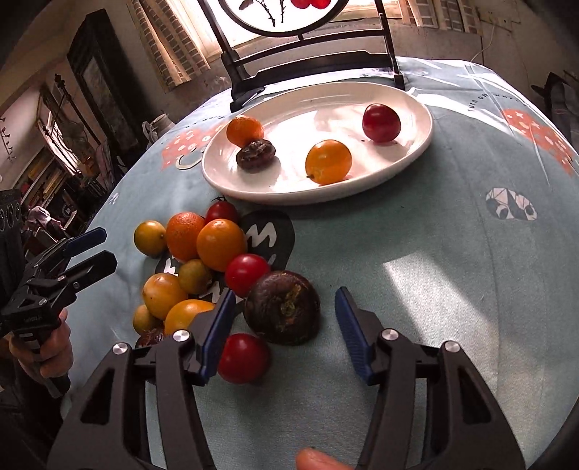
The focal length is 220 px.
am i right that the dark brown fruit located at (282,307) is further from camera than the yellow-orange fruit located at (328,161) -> No
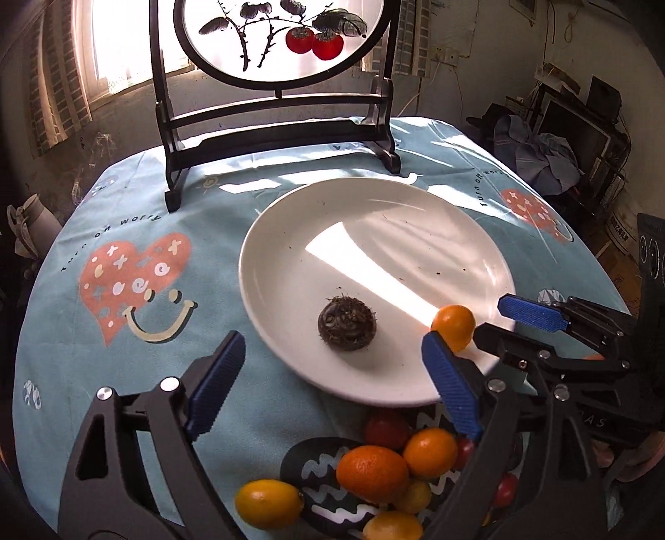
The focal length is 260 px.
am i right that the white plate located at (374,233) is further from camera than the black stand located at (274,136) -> No
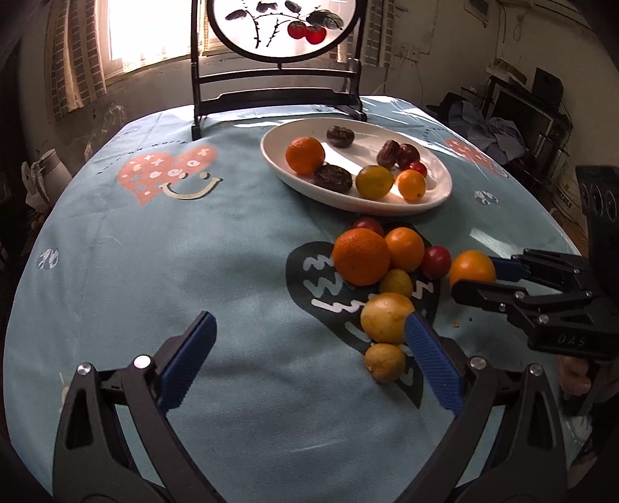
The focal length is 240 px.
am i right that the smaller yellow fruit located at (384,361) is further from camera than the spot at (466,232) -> No
